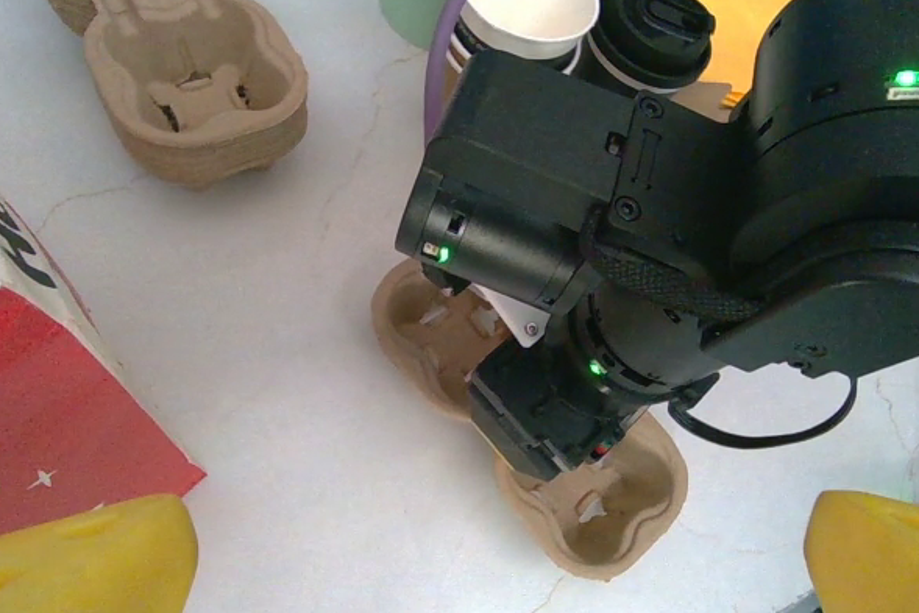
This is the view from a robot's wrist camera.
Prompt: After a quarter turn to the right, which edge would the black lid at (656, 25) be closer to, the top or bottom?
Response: bottom

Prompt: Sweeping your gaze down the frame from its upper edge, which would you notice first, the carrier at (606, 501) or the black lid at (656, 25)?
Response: the black lid

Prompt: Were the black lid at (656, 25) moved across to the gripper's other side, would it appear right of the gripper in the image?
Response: no

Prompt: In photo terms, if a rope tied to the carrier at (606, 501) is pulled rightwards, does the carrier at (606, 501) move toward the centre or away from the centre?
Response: away from the centre

